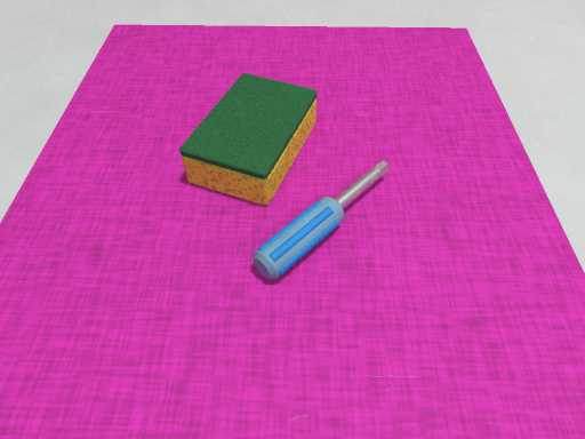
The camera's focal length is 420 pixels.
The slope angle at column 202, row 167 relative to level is 88 deg.
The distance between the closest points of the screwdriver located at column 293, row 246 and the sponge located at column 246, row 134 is 2.8 cm.
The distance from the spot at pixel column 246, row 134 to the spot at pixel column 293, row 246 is 9.3 cm.
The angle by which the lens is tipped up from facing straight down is 39 deg.
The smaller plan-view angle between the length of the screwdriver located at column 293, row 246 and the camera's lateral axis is 46 deg.
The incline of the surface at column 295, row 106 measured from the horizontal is 0 deg.
